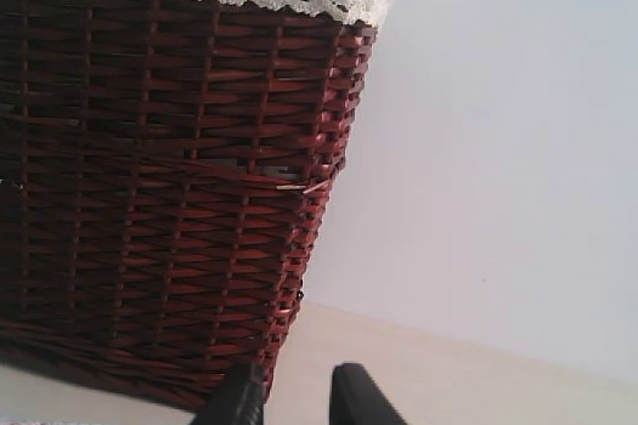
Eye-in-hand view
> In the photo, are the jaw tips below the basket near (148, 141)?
Yes
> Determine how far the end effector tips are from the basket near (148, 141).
About 32.4 centimeters
